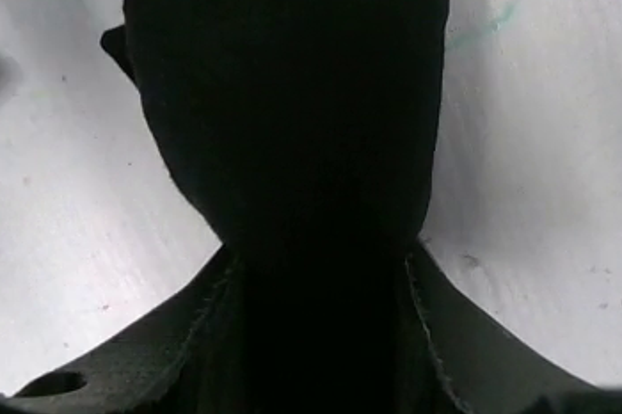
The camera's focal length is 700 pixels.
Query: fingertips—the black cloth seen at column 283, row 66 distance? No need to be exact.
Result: Estimated at 49 mm.
